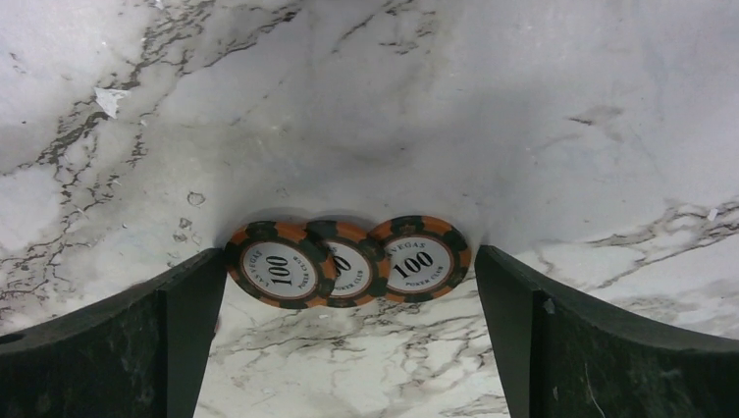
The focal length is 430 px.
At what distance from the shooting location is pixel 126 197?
13.7 cm

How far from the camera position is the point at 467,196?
13.6cm

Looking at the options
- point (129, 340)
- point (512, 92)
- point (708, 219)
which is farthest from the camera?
point (708, 219)

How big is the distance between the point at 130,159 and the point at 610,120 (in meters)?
0.142

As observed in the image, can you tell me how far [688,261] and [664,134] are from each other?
0.193 feet

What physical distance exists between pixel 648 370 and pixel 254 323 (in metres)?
0.146

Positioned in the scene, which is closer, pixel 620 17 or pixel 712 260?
pixel 620 17

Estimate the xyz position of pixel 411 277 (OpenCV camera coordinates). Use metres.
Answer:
(0.015, 0.025, 0.154)

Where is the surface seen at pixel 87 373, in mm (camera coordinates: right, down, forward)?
(-50, 29, 75)

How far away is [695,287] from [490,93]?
0.119 metres

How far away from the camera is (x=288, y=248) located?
145mm

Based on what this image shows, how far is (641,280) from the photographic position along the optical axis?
0.522ft

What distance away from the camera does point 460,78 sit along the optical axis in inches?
4.46

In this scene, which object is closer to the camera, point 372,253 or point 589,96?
point 589,96

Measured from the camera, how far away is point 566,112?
4.68 inches

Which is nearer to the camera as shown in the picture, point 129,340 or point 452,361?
point 129,340

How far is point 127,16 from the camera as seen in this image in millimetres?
104

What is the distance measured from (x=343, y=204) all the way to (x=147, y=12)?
0.075 m

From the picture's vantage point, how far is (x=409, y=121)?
12.1 cm

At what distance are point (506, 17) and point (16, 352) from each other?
0.384ft

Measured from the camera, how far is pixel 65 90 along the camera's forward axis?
0.115m

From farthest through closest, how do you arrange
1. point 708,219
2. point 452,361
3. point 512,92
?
point 452,361 → point 708,219 → point 512,92

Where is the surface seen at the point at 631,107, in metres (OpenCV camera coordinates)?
(0.073, -0.028, 0.118)
